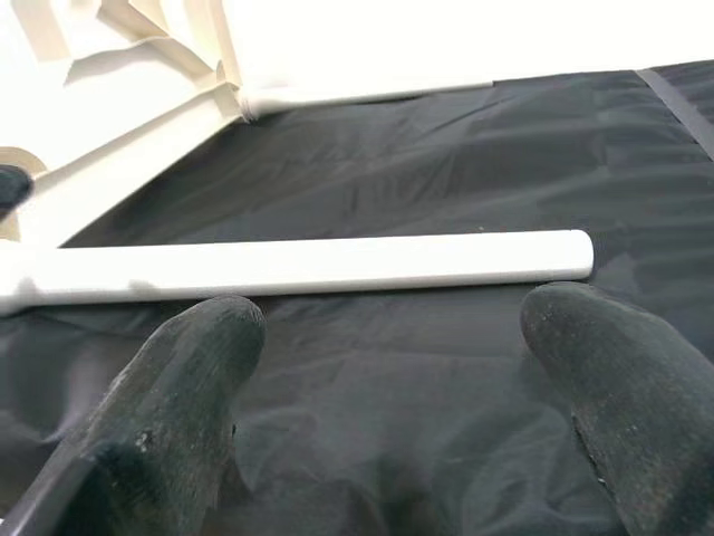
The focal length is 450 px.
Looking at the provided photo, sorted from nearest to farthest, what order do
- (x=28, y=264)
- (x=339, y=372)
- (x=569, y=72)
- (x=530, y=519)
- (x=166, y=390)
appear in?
(x=166, y=390), (x=530, y=519), (x=339, y=372), (x=28, y=264), (x=569, y=72)

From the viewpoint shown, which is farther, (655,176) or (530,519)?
(655,176)

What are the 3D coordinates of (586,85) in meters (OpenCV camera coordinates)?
(0.262, -0.196, 0.512)

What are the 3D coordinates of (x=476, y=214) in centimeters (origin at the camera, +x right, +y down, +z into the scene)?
(8.6, -3.1, 32.2)

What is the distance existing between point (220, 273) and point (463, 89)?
45.5 centimetres

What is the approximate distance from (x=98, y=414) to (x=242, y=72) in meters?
0.72

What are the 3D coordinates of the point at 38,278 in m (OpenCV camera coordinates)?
(-0.204, 0.013, 0.289)

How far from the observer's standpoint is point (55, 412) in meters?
0.22

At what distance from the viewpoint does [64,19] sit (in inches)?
16.64

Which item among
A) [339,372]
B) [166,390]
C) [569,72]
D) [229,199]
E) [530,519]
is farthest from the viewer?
[569,72]

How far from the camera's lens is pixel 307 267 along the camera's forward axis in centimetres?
25.2

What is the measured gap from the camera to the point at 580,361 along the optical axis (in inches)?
3.18

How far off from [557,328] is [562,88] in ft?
1.67

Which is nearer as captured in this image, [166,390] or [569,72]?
[166,390]

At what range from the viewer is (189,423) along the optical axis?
6.5 cm

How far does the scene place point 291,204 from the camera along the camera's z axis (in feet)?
1.28

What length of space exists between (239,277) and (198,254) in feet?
0.10

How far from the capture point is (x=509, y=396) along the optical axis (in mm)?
180

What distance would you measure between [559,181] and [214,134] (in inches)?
20.25

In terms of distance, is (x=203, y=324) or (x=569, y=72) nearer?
(x=203, y=324)

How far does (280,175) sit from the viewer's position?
0.46 m

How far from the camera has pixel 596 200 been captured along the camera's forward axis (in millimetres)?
311

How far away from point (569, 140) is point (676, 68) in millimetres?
251
